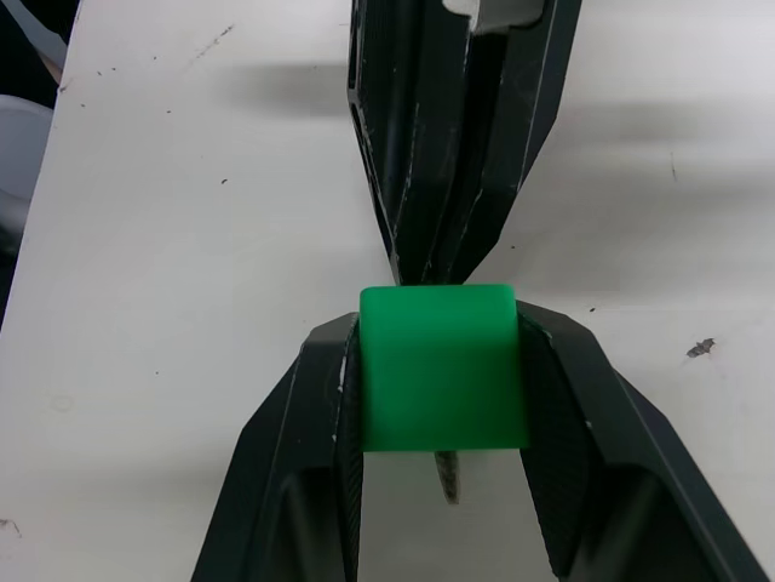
[INFO] the cube grasp width: 1.0 inches
[INFO] the thin pale point depth value: 3.4 inches
[INFO] straight-line distance the cube to the thin pale point: 0.9 inches
